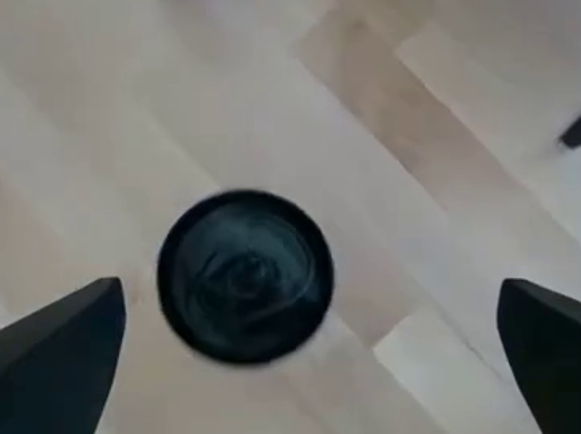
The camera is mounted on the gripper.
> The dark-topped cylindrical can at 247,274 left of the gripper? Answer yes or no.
yes
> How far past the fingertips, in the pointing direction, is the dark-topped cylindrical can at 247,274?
approx. 7.4 in
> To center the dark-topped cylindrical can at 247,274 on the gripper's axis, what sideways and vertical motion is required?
left 0.9 in, down 3.4 in
